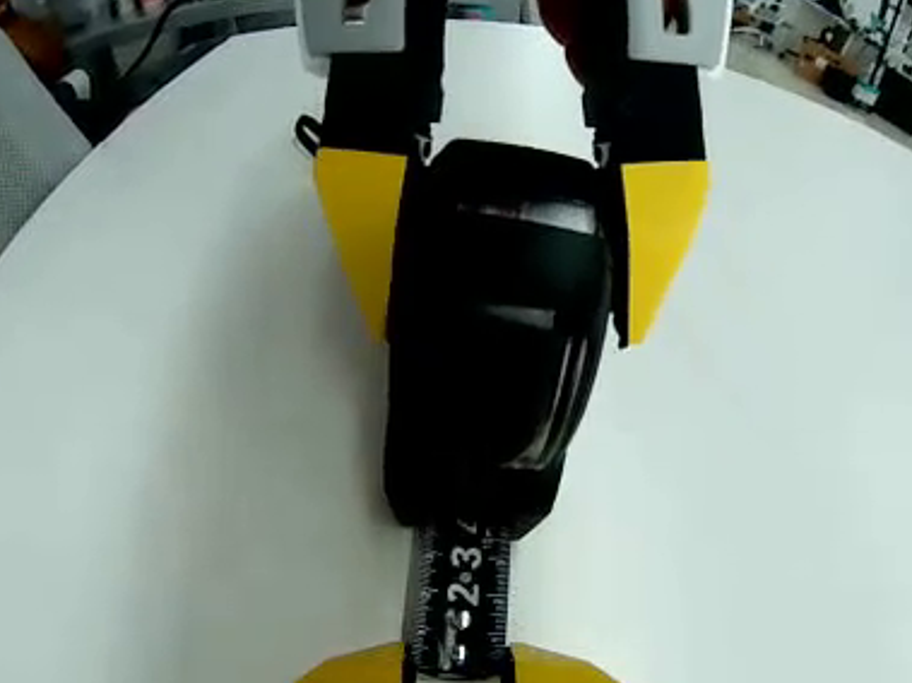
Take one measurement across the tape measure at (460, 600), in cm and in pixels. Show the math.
Real size ≈ 2.4 cm
Edge pixels: (409, 598), (506, 603)
Size in pixels = √((506 - 409)² + (603 - 598)²) = 97 px
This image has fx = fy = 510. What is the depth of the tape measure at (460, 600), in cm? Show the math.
Depth = focal length × real size / size in pixels = 510 × 2.4 / 97 = 12.6 cm
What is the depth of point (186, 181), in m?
0.24
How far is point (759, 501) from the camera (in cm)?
15.6
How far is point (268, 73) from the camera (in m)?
0.33
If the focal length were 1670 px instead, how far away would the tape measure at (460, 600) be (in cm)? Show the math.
Depth = focal length × real size / size in pixels = 1670 × 2.4 / 97 = 41.3 cm
